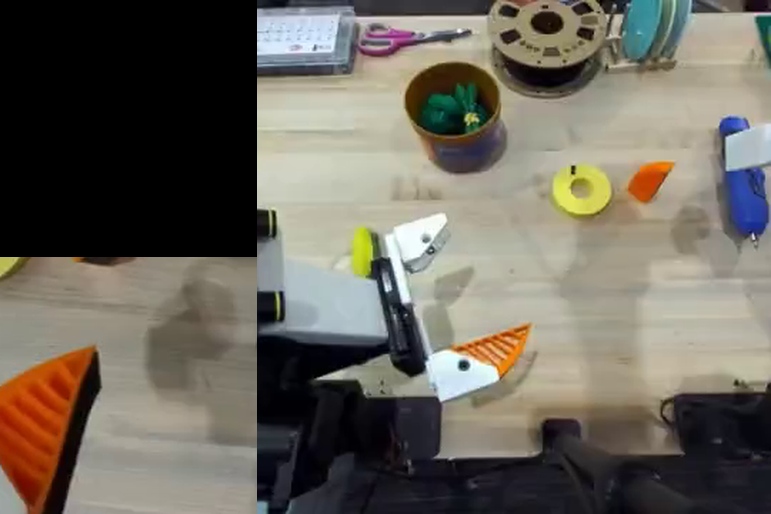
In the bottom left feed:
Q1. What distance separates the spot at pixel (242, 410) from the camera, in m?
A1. About 0.378 metres from the camera.

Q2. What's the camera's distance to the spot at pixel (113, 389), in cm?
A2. It's 39.1 centimetres away.

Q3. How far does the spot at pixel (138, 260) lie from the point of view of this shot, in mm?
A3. I'd estimate 368 millimetres.

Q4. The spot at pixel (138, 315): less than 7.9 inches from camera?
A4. nope

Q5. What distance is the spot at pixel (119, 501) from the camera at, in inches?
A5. Around 16.0 inches.

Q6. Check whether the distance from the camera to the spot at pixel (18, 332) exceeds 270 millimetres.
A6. yep

